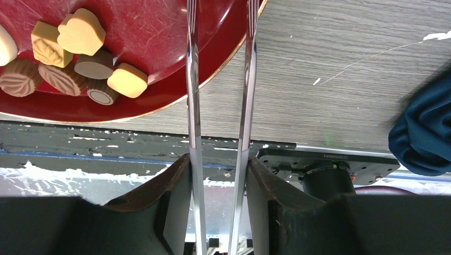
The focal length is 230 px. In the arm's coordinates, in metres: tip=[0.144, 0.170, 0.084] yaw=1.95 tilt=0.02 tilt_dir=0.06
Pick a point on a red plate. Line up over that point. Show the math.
Red plate: pixel (144, 23)
Where the gripper would land: (219, 79)
Error right in the image ≈ -0.050 m
Error up in the image ≈ 0.052 m
Image right, in the arm's axes = (cos(yaw), sin(yaw)) = (cos(1.95), sin(1.95)) = (-0.370, 0.929)
Image up, in the arm's axes = (-sin(yaw), cos(yaw)) = (-0.929, -0.370)
Move = error right * image right + error up * image up = -0.050 * (-0.370, 0.929) + 0.052 * (-0.929, -0.370) = (-0.030, -0.066) m
Target = tip + move = (0.144, 0.170) + (-0.030, -0.066) = (0.114, 0.104) m
Length of the move = sqrt((-0.030)^2 + (-0.066)^2) = 0.072 m
Lined up already (within 0.02 m)? 0.072 >= 0.02, so no
